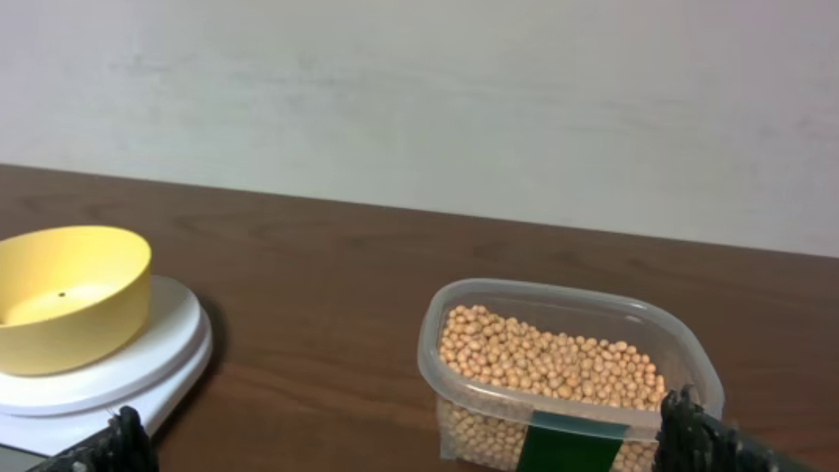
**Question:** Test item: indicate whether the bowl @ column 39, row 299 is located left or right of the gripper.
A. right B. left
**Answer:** B.

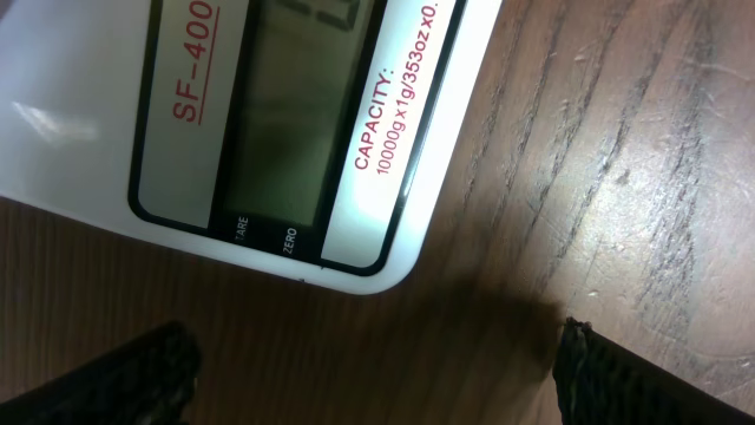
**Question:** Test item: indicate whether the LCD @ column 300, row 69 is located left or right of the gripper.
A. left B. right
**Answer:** A.

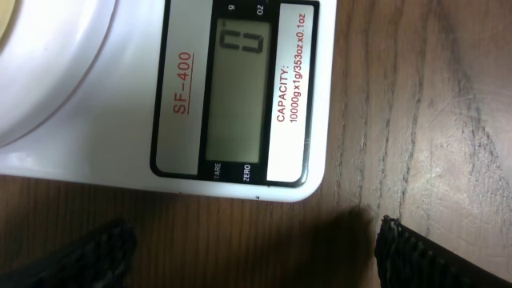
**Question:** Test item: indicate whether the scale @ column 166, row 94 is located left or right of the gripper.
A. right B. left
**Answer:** B.

